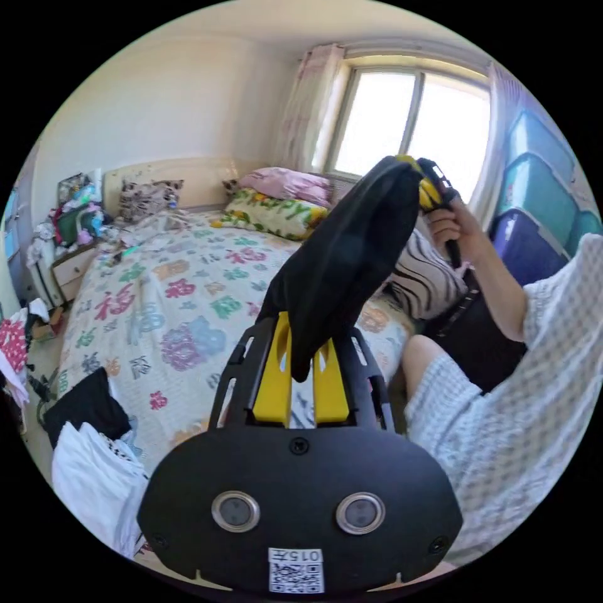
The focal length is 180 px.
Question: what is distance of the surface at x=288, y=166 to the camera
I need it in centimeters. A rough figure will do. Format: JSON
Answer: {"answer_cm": 188}

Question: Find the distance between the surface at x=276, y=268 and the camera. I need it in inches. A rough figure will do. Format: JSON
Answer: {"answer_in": 41}

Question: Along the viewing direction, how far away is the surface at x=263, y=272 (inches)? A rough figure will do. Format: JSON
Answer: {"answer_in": 39}

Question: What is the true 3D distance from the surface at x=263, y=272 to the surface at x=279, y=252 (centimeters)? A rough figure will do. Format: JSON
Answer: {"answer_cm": 33}

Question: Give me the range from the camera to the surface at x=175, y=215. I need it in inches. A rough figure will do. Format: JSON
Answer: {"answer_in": 52}

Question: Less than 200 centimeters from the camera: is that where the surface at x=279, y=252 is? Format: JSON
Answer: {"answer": true}

